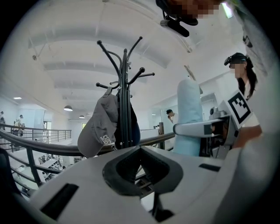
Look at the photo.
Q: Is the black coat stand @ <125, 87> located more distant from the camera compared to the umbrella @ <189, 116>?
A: Yes
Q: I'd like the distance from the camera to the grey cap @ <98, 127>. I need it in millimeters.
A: ~190 mm
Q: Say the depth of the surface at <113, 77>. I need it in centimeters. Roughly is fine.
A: ~314 cm
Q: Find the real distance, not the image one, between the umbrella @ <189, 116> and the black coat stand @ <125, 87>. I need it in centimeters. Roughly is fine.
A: ~27 cm
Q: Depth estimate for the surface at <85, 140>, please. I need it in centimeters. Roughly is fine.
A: ~18 cm
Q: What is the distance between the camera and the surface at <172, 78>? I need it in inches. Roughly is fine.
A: ~91 in
